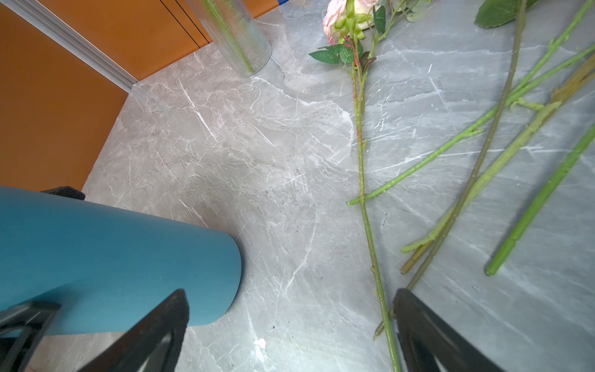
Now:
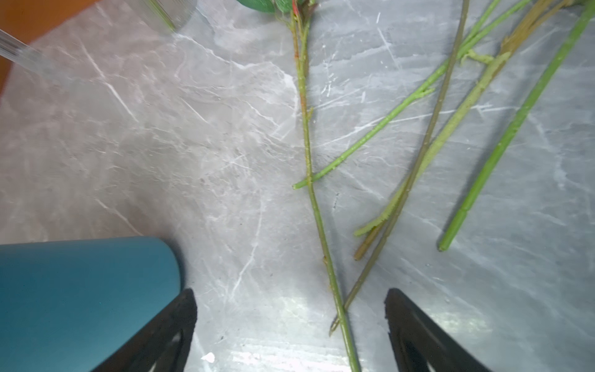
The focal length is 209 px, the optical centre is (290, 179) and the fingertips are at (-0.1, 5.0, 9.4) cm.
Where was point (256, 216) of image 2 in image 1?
[311, 226]
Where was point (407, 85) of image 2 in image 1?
[456, 125]
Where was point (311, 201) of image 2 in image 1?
[363, 217]
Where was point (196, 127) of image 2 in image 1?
[264, 149]
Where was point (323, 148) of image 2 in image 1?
[374, 173]
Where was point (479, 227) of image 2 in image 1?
[529, 258]
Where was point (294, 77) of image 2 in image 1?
[351, 114]
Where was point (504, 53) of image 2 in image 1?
[555, 102]
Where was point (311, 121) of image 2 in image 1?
[365, 150]
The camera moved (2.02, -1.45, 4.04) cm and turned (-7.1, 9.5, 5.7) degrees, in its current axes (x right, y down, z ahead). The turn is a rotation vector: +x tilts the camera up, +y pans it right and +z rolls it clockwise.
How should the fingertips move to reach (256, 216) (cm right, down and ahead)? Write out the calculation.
In image 1: (311, 226)
Lens distortion: small
Without the rotation = (311, 226) rotated by (7.1, -9.5, -5.7) degrees = (279, 199)
Disparity in x = 279 - 256 = 23 px
Pixels from centre = 279 - 290 = -11 px
Depth = (focal length × move right - pixels from centre × move ahead) / disparity = (209 × 2.02 - (-11) × 4.04) / 23 = (422.18 - (-44.44)) / 23 = 466.62 / 23 = 20.3 cm
Right of the camera ≈ -3.3 cm
Down from the camera ≈ 3.3 cm
From the fingertips = (right, down, depth) - fingertips = (-3.3, 3.3, 20.3) - (-0.1, 5.0, 9.4) = (-3.2, -1.7, 10.9) cm
Between the fingers? no
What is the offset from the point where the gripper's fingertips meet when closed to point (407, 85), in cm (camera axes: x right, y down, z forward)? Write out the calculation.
In image 1: (456, 125)
Lens distortion: small
Without the rotation = (456, 125) rotated by (7.1, -9.5, -5.7) degrees = (404, 90)
Disparity in y = 90 - 85 = 5 px, too small to triangulate
Depth ≈ 18.4 cm
Right of the camera ≈ 10.3 cm
Down from the camera ≈ -7.8 cm
From the fingertips = (right, down, depth) - fingertips = (10.3, -7.8, 18.4) - (-0.1, 5.0, 9.4) = (10.4, -12.8, 9.0) cm
Between the fingers? no
